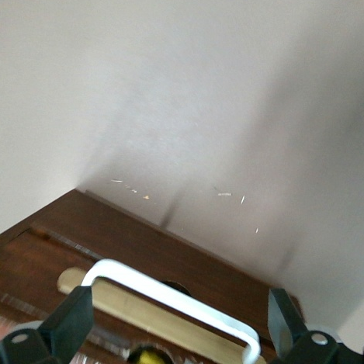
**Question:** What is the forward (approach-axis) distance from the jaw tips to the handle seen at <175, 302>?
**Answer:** 8.5 cm

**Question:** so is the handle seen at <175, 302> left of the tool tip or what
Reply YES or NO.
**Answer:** YES

